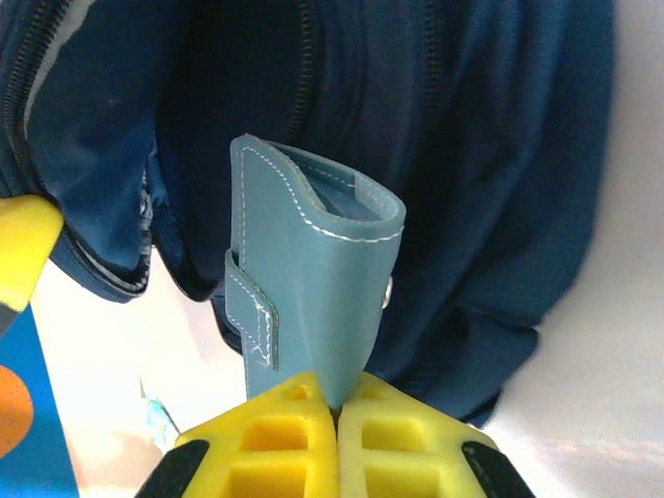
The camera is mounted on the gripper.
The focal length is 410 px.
In terms of distance to the camera, which is greater: pixel (627, 20) or the teal-blue wallet-like case at (311, 280)?
Pixel (627, 20)
Pixel (267, 360) is how far from the camera? Measure in centimetres.
12 centimetres
I'd like to know how much farther pixel (111, 395) is than pixel (547, 329) from where the camera is. Measure in centimetres.
57 centimetres
